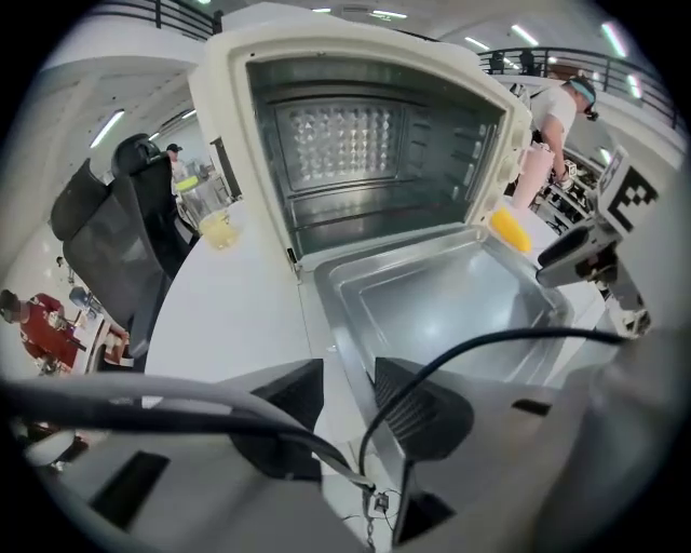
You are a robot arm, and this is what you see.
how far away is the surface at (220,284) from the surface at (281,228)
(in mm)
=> ~161 millimeters
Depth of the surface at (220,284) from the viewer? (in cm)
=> ~22.5 centimeters
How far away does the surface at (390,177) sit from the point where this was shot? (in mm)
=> ~405 millimeters
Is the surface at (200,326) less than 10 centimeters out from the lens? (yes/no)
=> no
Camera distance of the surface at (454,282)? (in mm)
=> ~192 millimeters
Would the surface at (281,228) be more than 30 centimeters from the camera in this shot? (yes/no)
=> no
